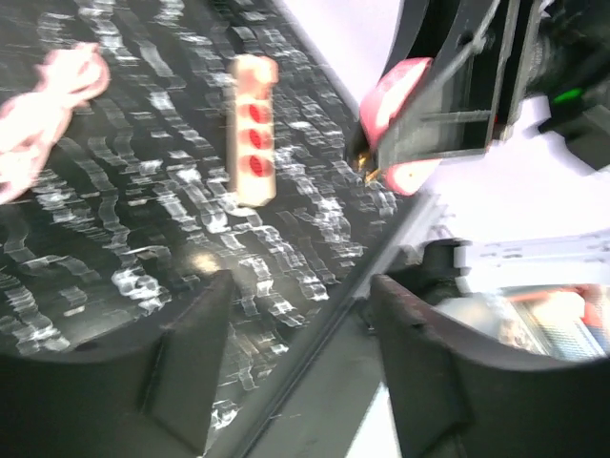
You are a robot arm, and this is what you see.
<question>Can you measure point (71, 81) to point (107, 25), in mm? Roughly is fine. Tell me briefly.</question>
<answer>As the crow flies, point (71, 81) to point (107, 25) is 131 mm.</answer>
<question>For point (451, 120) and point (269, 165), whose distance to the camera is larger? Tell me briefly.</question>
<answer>Checking point (451, 120) against point (269, 165), the farther from the camera turns out to be point (269, 165).</answer>
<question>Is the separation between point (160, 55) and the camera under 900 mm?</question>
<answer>yes</answer>
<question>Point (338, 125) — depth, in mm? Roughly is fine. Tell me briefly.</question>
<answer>The depth of point (338, 125) is 709 mm.</answer>
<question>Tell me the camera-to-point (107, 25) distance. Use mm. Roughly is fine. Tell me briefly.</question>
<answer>Measured from the camera, point (107, 25) is 483 mm away.</answer>
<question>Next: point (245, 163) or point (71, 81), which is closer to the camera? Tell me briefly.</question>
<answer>Measured from the camera, the closer of point (245, 163) and point (71, 81) is point (71, 81).</answer>
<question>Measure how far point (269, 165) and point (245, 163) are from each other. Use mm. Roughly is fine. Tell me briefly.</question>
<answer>The direct distance between point (269, 165) and point (245, 163) works out to 35 mm.</answer>
